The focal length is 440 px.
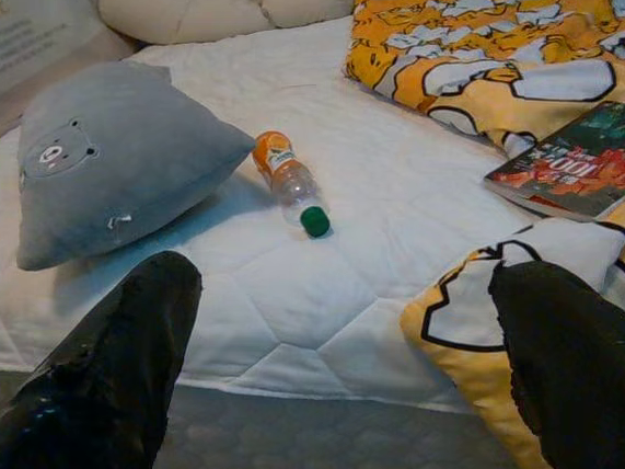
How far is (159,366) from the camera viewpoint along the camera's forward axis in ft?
0.248

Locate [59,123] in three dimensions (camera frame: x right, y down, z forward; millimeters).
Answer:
(-285, -125, 514)

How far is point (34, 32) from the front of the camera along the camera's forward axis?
1.137 meters

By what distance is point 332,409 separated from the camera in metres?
0.459

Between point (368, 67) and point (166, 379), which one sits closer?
point (166, 379)

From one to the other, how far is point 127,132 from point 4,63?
2.612 ft

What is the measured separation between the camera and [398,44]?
0.974 metres

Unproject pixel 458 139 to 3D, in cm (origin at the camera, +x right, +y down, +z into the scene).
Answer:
(19.6, -12.7, 61.8)

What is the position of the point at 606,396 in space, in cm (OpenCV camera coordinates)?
(4.2, 2.3, 6.6)

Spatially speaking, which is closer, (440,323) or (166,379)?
(166,379)

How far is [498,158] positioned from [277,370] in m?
0.365

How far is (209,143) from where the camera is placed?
0.503 meters

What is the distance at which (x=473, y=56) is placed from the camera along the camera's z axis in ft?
2.711

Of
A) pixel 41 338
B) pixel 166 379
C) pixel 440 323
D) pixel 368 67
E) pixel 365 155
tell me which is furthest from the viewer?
pixel 368 67

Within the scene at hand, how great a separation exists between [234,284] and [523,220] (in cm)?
30.4

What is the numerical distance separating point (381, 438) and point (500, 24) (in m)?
0.893

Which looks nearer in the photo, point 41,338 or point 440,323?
point 440,323

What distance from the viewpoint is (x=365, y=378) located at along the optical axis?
428mm

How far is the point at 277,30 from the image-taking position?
1337mm

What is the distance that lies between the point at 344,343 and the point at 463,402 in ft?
0.400

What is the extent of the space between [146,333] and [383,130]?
2.124 ft

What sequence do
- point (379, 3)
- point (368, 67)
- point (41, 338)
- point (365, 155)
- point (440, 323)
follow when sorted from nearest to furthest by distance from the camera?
point (440, 323), point (41, 338), point (365, 155), point (368, 67), point (379, 3)

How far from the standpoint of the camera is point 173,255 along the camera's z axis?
0.323ft
